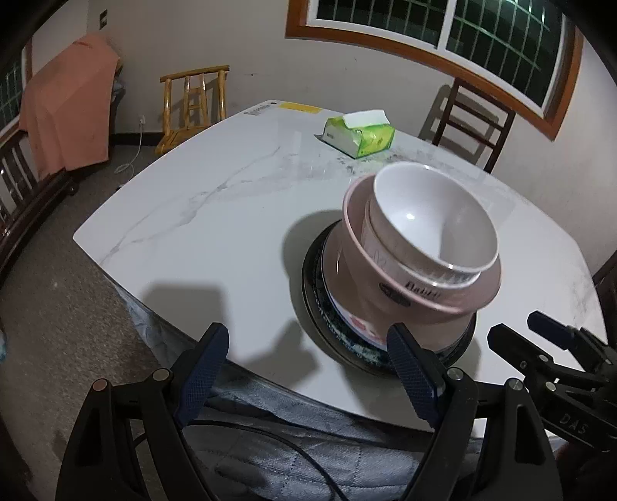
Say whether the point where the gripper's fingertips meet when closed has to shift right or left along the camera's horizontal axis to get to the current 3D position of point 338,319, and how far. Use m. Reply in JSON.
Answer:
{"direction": "right", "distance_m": 0.027}

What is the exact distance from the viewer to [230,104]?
1.162 metres

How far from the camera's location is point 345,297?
0.199 m

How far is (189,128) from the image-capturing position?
1.087 meters

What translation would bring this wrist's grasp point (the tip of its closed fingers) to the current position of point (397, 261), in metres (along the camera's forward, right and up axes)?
(0.011, 0.056, 0.035)

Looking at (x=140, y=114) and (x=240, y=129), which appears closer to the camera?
(x=240, y=129)

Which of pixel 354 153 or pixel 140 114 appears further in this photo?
pixel 140 114

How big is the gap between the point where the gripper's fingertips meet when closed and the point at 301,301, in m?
0.105

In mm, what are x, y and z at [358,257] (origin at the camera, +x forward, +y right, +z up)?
(150, 33, 3)

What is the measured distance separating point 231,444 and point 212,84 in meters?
1.607

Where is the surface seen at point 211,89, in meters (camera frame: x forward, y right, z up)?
(1.082, -0.583, 1.058)

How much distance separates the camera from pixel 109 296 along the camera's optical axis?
784mm

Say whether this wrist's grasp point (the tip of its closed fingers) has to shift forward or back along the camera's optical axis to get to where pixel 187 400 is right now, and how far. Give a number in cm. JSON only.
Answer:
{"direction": "back", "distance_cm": 6.8}

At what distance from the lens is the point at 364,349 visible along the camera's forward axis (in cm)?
18.5

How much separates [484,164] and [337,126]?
3.607 feet

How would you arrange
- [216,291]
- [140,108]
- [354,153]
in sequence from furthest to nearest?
[140,108]
[354,153]
[216,291]

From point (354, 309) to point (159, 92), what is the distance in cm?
200.8

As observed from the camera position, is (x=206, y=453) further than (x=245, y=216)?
No

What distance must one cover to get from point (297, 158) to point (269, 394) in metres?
0.376

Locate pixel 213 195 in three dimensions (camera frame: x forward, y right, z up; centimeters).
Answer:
(32.0, -13.7, 9.7)

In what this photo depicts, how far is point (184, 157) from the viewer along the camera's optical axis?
388 millimetres

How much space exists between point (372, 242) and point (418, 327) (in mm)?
91

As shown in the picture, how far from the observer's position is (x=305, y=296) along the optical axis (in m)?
0.210

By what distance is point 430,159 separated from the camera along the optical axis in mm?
491

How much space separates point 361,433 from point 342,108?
4.227 feet

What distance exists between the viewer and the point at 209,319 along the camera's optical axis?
211 millimetres

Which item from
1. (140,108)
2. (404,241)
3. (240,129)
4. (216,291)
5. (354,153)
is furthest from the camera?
(140,108)
